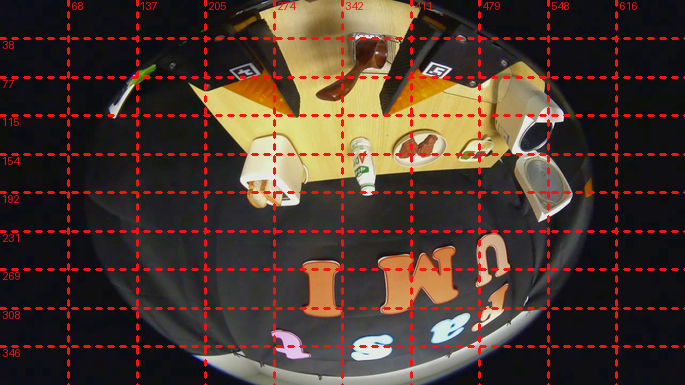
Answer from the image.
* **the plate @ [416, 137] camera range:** 51.2 centimeters
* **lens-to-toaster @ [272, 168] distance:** 40.5 centimeters
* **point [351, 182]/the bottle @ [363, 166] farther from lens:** point [351, 182]
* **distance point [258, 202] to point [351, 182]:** 52.9 centimeters
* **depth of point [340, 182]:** 88.7 centimeters
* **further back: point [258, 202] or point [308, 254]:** point [308, 254]
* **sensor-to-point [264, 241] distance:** 76.2 centimeters
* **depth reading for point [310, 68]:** 27.1 centimeters
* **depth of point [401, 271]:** 63.0 centimeters
